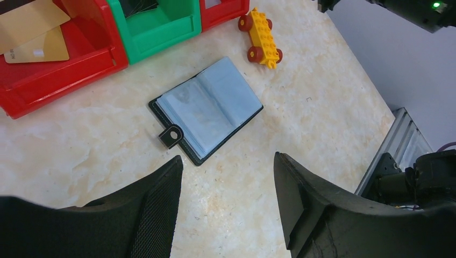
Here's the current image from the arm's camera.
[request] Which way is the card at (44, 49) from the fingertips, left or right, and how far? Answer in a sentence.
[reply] Measured sideways from the fingers, the position of the card at (44, 49) is 20.5cm left.
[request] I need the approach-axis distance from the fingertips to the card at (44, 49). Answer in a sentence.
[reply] The approach-axis offset between the TCP and the card at (44, 49) is 14.7cm.
